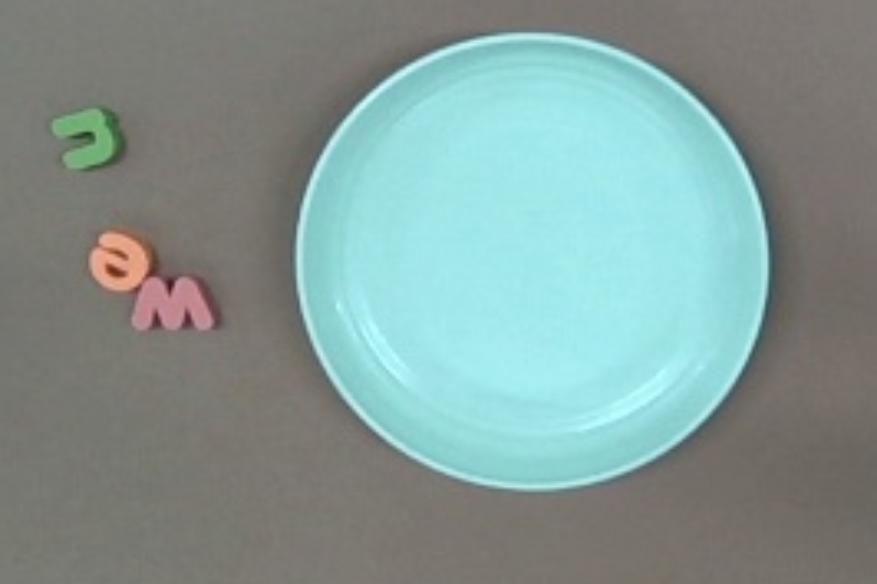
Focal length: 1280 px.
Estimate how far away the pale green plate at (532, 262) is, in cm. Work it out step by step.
Actual size: about 20.0 cm
Opposite edges: (295, 262), (769, 262)
Apparent size = 769 - 295 = 474 px
Distance from the camera = focal length * actual size / apparent size = 1280 * 20.0 / 474 = 54.0 cm
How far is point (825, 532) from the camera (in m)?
0.59
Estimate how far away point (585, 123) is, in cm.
54.3
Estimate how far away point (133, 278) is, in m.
0.56
